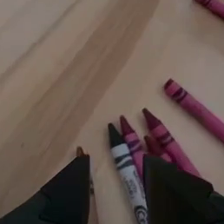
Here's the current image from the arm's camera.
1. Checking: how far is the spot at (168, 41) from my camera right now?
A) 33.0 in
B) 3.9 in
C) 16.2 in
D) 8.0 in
D)
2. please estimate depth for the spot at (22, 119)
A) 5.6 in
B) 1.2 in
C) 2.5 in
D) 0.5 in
A)
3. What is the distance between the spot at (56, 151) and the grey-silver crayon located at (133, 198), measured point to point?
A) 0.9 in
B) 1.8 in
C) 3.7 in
B)
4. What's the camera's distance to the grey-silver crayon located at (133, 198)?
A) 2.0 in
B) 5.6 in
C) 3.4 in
B)
